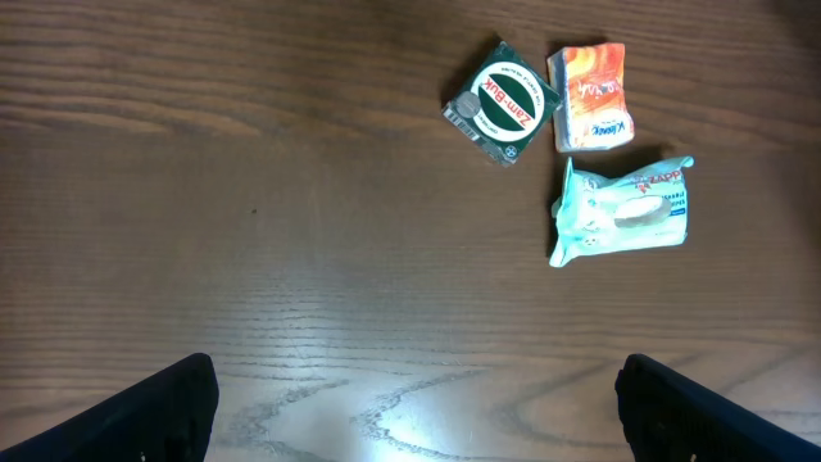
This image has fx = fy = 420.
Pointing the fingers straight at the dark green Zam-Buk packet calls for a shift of 6.6cm right and 2.4cm up.
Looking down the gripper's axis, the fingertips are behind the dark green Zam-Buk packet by 23.6cm.
